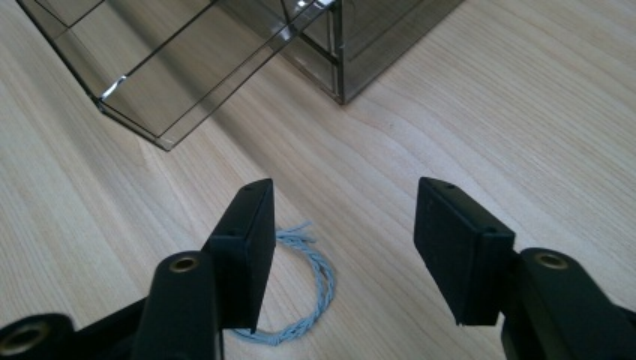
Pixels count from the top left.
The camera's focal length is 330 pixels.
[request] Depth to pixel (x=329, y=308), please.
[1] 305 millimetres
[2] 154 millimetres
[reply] 2
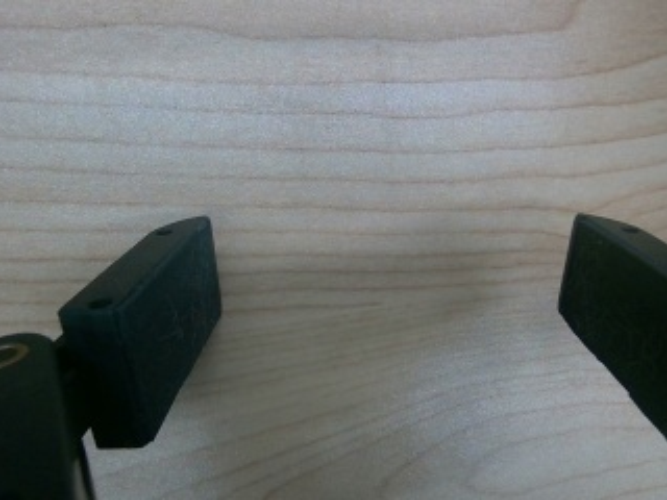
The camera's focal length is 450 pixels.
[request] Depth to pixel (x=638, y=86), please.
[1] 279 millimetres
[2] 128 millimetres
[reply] 2
